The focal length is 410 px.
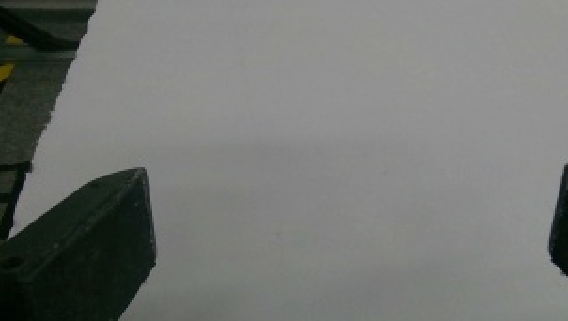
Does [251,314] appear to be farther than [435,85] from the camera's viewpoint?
No

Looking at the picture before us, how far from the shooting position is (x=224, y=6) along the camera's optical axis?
27.9cm

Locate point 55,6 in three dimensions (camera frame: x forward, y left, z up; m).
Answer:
(1.372, 0.747, 0.507)

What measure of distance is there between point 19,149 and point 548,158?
1.13 meters

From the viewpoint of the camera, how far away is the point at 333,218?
0.586ft

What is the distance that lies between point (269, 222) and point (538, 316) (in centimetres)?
11.4

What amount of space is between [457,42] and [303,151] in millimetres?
148

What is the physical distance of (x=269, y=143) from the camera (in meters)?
0.20

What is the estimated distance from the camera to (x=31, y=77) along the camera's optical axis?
1204 mm

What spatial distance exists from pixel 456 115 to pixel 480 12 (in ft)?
0.41

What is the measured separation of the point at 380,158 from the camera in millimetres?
201

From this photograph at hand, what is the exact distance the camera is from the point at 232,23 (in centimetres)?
26.6

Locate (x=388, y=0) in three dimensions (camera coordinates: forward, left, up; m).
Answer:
(0.297, -0.078, 0.119)

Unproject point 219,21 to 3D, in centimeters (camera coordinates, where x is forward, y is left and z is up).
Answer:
(26.6, 4.2, 9.0)

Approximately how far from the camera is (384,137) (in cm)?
20.9

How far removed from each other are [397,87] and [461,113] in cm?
3.9

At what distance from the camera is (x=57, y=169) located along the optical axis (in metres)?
0.18

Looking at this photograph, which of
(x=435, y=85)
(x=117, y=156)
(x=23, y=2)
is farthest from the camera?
(x=23, y=2)

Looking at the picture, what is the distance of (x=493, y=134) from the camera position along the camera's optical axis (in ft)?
0.70

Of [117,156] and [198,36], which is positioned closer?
[117,156]

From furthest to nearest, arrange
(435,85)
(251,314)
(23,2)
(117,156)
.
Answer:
(23,2) → (435,85) → (117,156) → (251,314)

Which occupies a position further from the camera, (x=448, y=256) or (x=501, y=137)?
(x=501, y=137)

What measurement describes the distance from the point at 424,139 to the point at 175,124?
12.7cm
